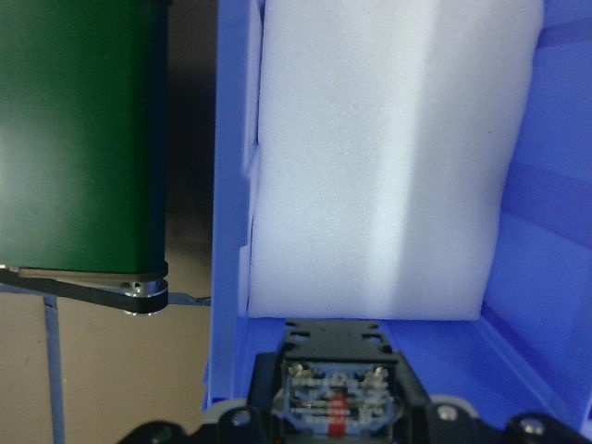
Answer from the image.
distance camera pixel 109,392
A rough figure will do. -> 36 cm
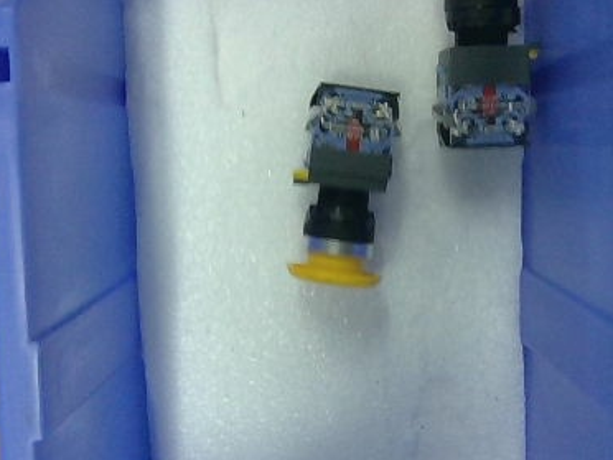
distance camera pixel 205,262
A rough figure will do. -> 31 cm
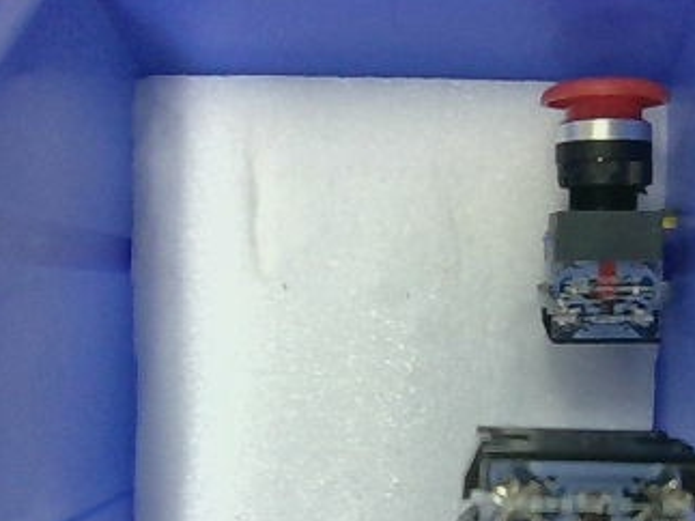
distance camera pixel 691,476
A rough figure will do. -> 14 cm
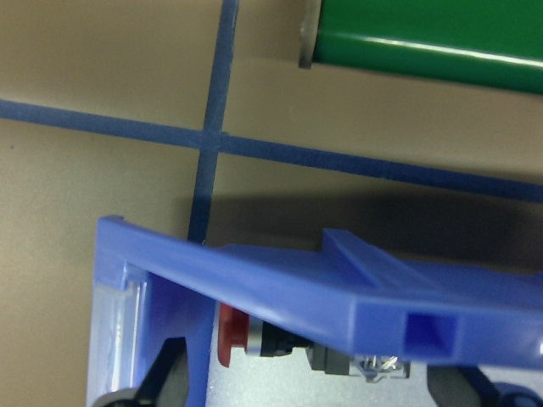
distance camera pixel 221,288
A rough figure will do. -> 11 cm
